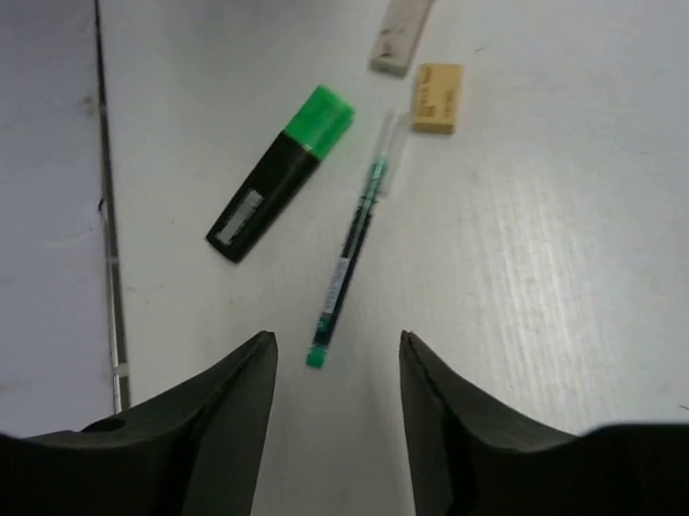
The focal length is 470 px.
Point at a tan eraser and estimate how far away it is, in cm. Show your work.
Pixel: (440, 80)
Edges: (432, 132), (440, 64)
Size in pixels = √((440 − 432)² + (132 − 64)²) = 68 px
True size ≈ 3.5 cm
Distance = focal length × true size ÷ size in pixels = 470 × 3.5 ÷ 68 = 24.2 cm
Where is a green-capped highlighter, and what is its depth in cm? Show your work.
Pixel: (323, 119)
Edges: (218, 250), (340, 98)
Size in pixels = √((340 − 218)² + (250 − 98)²) = 195 px
True size ≈ 10.3 cm
Distance = focal length × true size ÷ size in pixels = 470 × 10.3 ÷ 195 = 24.8 cm
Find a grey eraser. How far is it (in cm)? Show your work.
Pixel: (392, 50)
Edges: (381, 26), (418, 39)
Size in pixels = √((418 − 381)² + (39 − 26)²) = 39 px
True size ≈ 2.1 cm
Distance = focal length × true size ÷ size in pixels = 470 × 2.1 ÷ 39 = 25.3 cm
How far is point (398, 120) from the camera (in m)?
0.251
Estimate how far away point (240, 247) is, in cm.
25.1
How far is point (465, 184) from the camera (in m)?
0.242
